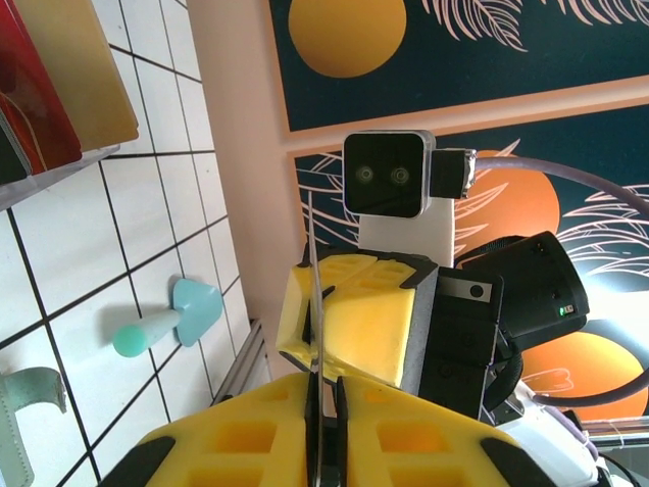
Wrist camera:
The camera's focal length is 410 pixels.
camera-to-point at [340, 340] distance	5 inches
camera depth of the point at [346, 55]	25 inches
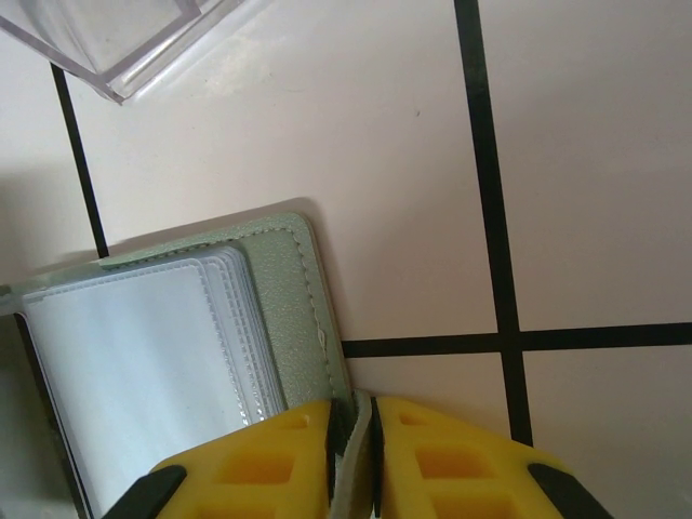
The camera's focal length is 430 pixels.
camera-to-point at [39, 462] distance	5 inches
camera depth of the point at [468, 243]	3 inches
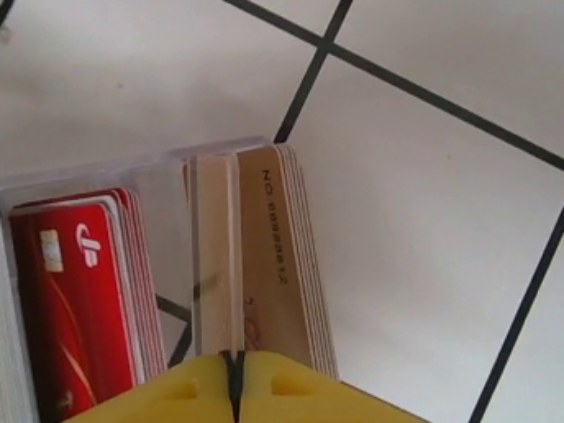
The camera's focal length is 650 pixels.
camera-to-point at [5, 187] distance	8 inches
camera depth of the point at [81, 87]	8 inches
